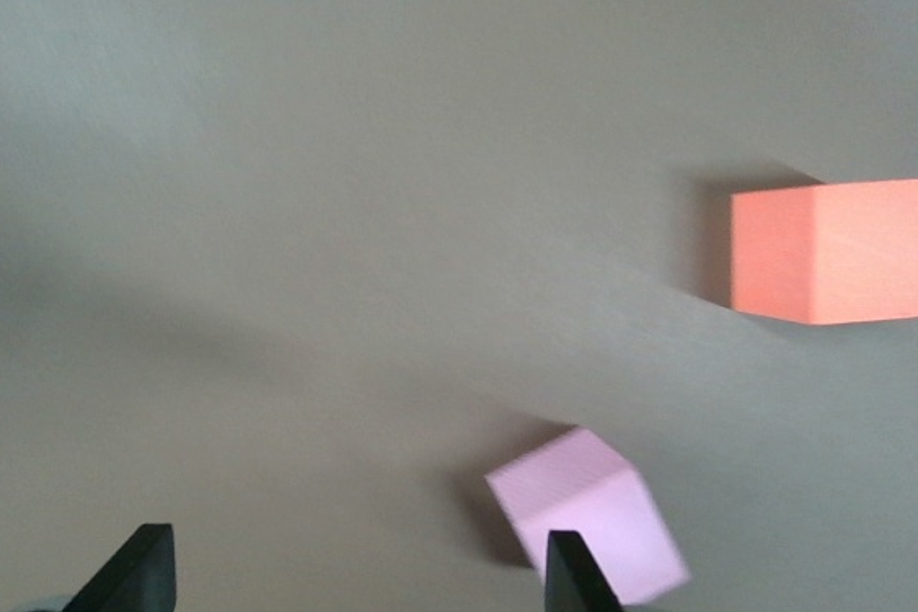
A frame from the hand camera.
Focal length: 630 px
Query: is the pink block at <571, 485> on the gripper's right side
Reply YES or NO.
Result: YES.
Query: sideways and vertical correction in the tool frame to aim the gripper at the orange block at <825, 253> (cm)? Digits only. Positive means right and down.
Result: (19.8, -8.2)
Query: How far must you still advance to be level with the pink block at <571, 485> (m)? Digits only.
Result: 0.127
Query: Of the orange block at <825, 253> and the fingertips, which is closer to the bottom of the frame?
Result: The fingertips.
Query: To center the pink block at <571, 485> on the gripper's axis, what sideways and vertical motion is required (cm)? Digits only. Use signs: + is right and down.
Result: (8.9, 2.5)
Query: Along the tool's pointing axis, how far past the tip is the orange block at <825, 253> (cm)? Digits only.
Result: 12.0
